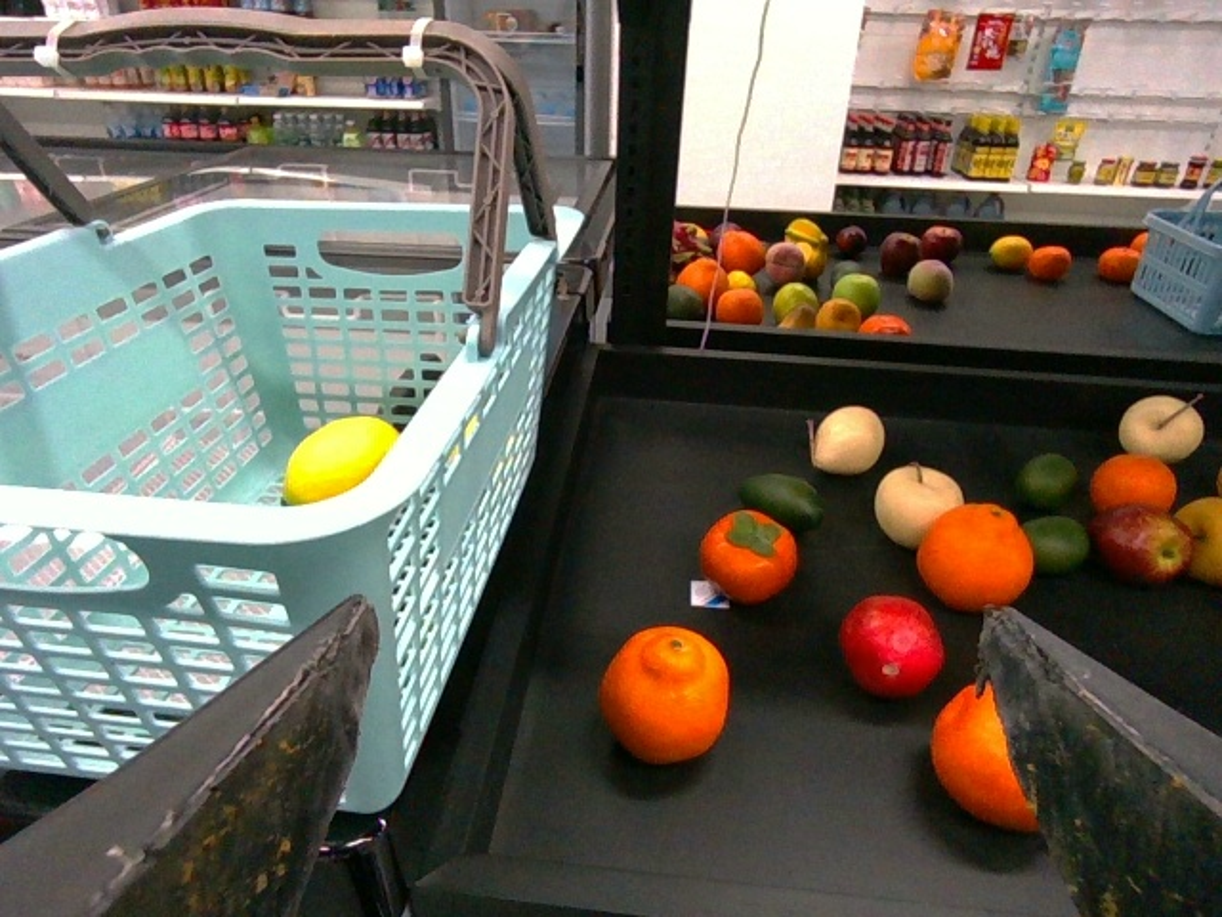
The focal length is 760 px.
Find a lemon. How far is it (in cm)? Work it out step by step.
Pixel: (340, 459)
Opposite edges: (283, 494), (388, 424)
Apparent size = √((388 − 283)² + (494 − 424)²) = 126 px
Physical size ≈ 7.8 cm
Depth = focal length × physical size / apparent size = 760 × 7.8 / 126 = 47.0 cm
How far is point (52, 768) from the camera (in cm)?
34.2
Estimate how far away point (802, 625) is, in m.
0.668
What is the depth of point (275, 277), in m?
0.550
